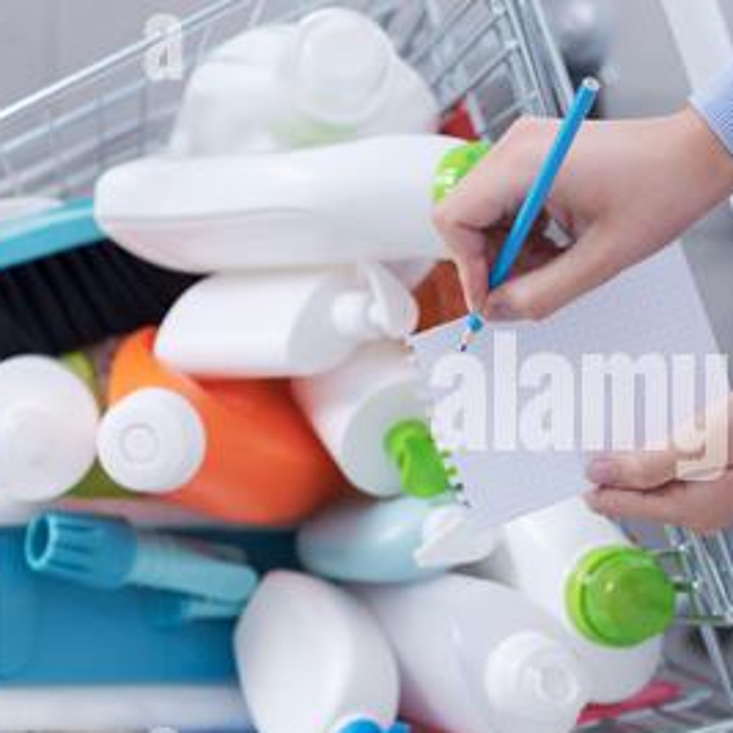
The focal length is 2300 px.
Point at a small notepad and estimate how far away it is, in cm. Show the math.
Position in the image: (561, 382)
Edges: (448, 451), (706, 314)
Apparent size = √((706 - 448)² + (451 - 314)²) = 292 px
Real size ≈ 16.5 cm
Distance from the camera = focal length · real size / apparent size = 2300 · 16.5 / 292 = 130.0 cm
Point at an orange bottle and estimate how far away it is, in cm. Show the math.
Position in the image: (212, 443)
Edges: (108, 396), (339, 492)
Apparent size = √((339 - 108)² + (492 - 396)²) = 250 px
Real size ≈ 15.9 cm
Distance from the camera = focal length · real size / apparent size = 2300 · 15.9 / 250 = 146.3 cm
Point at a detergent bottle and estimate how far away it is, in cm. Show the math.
Position in the image: (286, 204)
Edges: (97, 220), (479, 160)
Apparent size = √((479 - 97)² + (220 - 160)²) = 387 px
Real size ≈ 24.0 cm
Distance from the camera = focal length · real size / apparent size = 2300 · 24.0 / 387 = 142.6 cm
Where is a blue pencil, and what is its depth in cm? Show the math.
Position in the image: (536, 199)
Edges: (462, 350), (594, 80)
Apparent size = √((594 - 462)² + (350 - 80)²) = 301 px
Real size ≈ 15.6 cm
Distance from the camera = focal length · real size / apparent size = 2300 · 15.6 / 301 = 119.2 cm
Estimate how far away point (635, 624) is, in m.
1.469
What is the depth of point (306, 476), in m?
1.508
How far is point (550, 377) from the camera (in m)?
1.300
